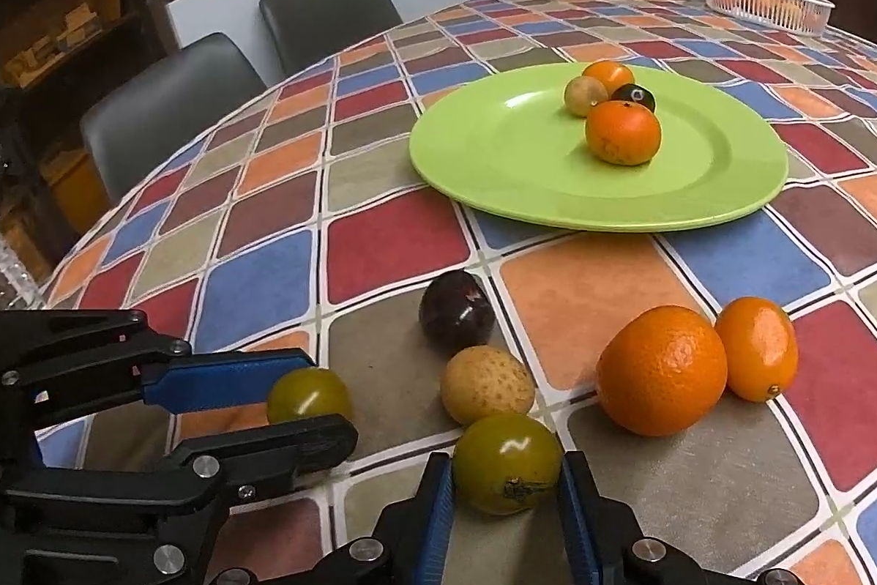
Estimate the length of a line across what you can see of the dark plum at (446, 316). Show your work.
Physical size ~ 2.6 cm
Edge pixels: (421, 329), (488, 297)
Size in pixels = sqrt((488 - 421)**2 + (329 - 297)**2) = 74 px
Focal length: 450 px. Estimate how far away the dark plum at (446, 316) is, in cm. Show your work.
Depth = focal length * physical size / size in pixels = 450 * 2.6 / 74 = 15.8 cm
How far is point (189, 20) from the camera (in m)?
0.596
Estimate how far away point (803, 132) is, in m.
0.259
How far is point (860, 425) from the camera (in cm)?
12.5
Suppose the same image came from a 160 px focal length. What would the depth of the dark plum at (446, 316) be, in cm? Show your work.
Depth = focal length * physical size / size in pixels = 160 * 2.6 / 74 = 5.6 cm
